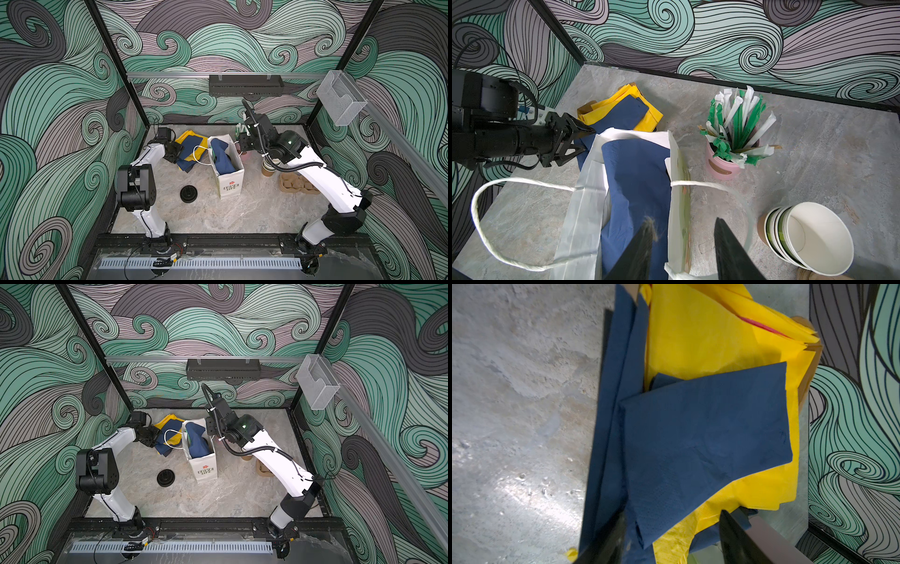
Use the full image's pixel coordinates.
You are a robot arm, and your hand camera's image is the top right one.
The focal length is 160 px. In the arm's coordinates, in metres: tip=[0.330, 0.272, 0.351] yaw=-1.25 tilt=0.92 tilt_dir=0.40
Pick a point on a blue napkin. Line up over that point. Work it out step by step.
Blue napkin: pixel (638, 174)
Going straight down, the gripper lands at: (695, 221)
Gap right in the picture ~ -0.069 m
Gap up in the picture ~ 0.057 m
Picture right, in the arm's axes = (cos(yaw), sin(yaw)) = (cos(-1.25), sin(-1.25)) = (0.315, -0.949)
Picture up, in the arm's axes = (-sin(yaw), cos(yaw)) = (0.949, 0.315)
Move = gap right * picture right + gap up * picture up = -0.069 * (0.315, -0.949) + 0.057 * (0.949, 0.315) = (0.032, 0.083) m
New position = tip + move = (0.330, 0.272) + (0.032, 0.083) = (0.362, 0.355) m
Distance to move = sqrt(0.032**2 + 0.083**2) = 0.089 m
Lined up before moving (within 0.02 m)? 0.089 >= 0.02, so no
